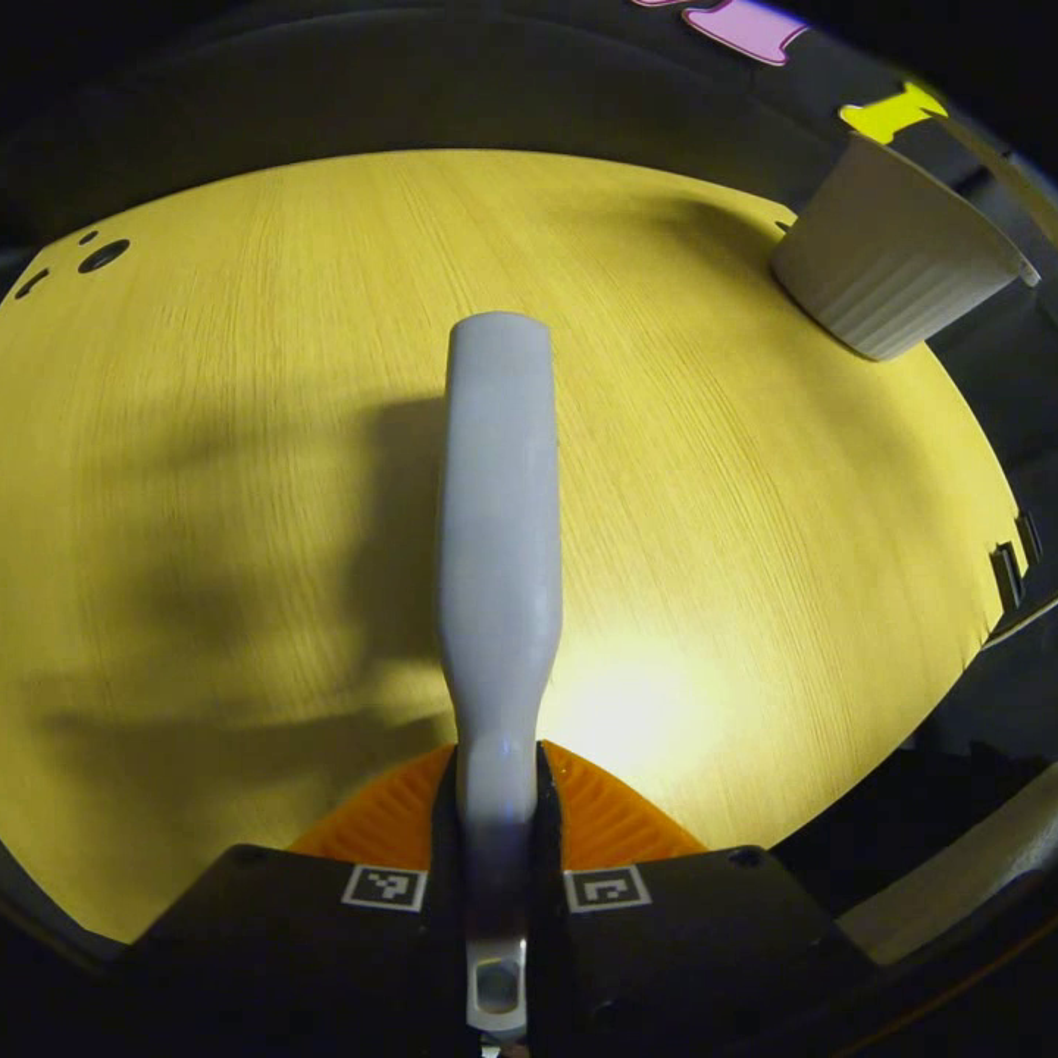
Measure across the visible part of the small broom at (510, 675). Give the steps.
Actual span ≈ 2.3 cm
Opposite edges: (447, 675), (548, 675)
Span in the image = 548 − 447 = 101 px
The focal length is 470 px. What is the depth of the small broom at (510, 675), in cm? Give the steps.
Distance = focal length × actual span / span in the image = 470 × 2.3 / 101 = 10.7 cm
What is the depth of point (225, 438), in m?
0.172
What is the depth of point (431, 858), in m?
0.073
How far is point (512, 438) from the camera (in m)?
0.112
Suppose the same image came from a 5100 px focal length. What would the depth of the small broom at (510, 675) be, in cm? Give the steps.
Distance = focal length × actual span / span in the image = 5100 × 2.3 / 101 = 116.1 cm
